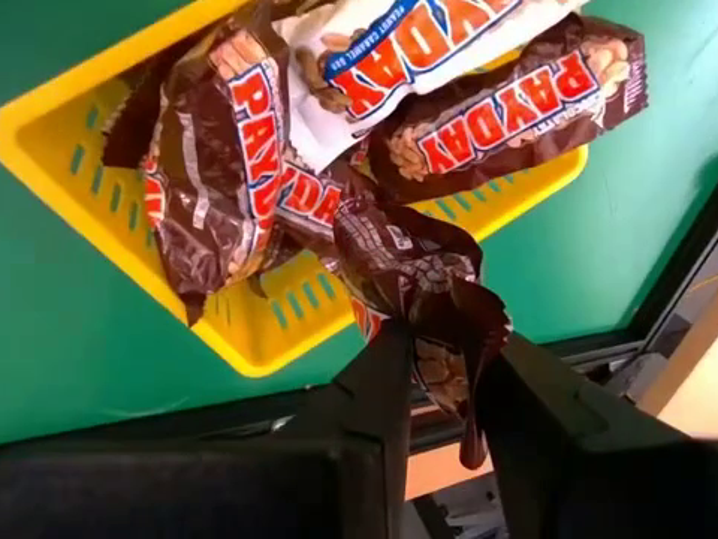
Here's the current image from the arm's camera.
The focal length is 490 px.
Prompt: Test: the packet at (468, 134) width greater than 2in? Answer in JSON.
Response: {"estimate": false}

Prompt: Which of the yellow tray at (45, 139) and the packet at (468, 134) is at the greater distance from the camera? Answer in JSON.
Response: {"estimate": "packet"}

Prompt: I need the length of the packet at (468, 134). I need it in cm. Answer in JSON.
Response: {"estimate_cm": 8.8}

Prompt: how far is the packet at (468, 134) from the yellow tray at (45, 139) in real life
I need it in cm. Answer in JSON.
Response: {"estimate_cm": 11.0}

